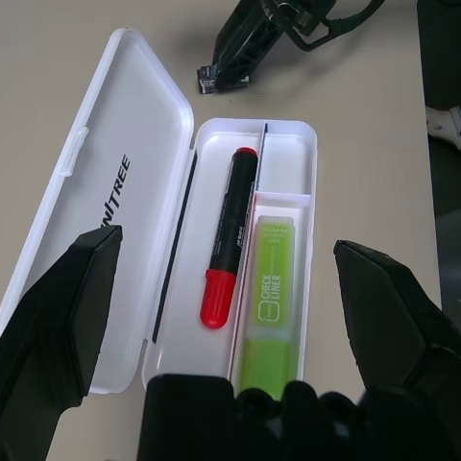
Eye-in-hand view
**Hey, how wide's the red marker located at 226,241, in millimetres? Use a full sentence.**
The width of the red marker located at 226,241 is 17 millimetres.

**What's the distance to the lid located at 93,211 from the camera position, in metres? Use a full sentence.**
In this image, the depth of the lid located at 93,211 is roughly 0.200 metres.

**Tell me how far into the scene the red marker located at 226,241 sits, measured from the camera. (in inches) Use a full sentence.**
The estimated depth of the red marker located at 226,241 from the camera is 9.3 inches.

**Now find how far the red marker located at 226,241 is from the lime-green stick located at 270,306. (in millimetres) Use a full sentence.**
The Euclidean distance from the lime-green stick located at 270,306 to the red marker located at 226,241 measures 48 millimetres.

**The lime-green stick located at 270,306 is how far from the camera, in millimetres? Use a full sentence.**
The lime-green stick located at 270,306 is at a depth of 217 millimetres.

